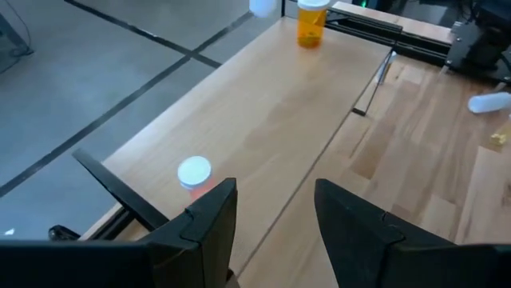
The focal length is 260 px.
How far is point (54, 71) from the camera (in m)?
2.137
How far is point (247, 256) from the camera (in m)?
0.223
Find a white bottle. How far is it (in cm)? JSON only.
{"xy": [490, 102], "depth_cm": 49.1}
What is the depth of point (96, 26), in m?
2.569
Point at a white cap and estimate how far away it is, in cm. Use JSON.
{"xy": [194, 170], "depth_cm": 20.4}
